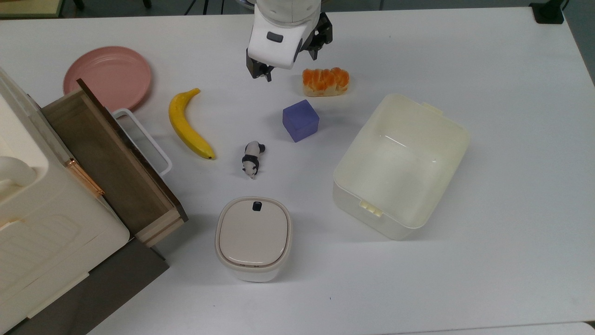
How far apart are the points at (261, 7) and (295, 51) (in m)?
0.070
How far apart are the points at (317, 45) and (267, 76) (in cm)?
9.9
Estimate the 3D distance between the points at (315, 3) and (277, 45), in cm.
7.1
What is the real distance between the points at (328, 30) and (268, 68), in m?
0.117
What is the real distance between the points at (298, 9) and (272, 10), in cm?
3.3
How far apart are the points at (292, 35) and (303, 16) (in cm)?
2.8
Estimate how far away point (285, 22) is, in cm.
53.5
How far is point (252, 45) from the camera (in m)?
0.549
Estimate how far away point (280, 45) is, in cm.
54.5
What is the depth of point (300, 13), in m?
0.522
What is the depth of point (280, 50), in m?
0.545
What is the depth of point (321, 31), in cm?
67.1
